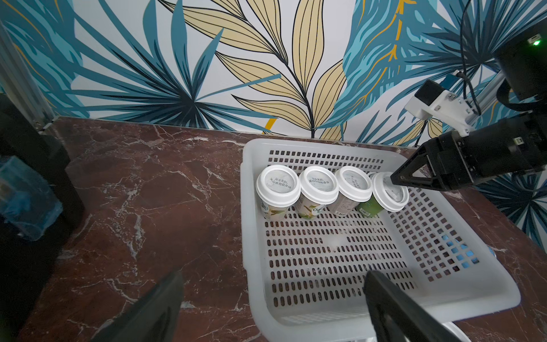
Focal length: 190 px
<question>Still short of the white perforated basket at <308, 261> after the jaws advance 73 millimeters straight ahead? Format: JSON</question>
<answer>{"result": true}</answer>
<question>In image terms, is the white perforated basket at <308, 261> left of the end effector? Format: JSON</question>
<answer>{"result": false}</answer>
